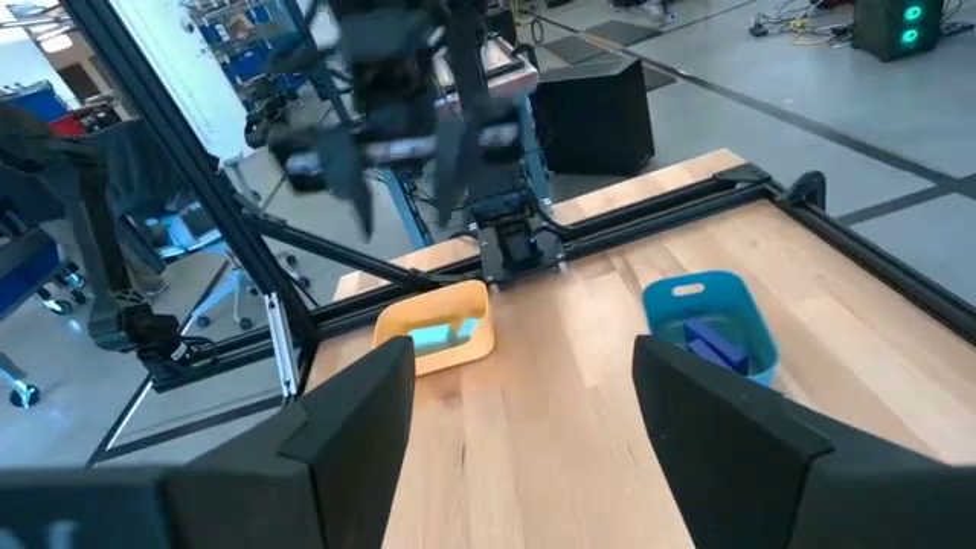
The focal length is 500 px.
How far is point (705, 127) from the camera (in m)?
2.918
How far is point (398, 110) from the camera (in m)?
0.357
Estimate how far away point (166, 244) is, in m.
2.460
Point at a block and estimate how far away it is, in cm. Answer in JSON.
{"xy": [699, 330], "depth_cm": 51.9}
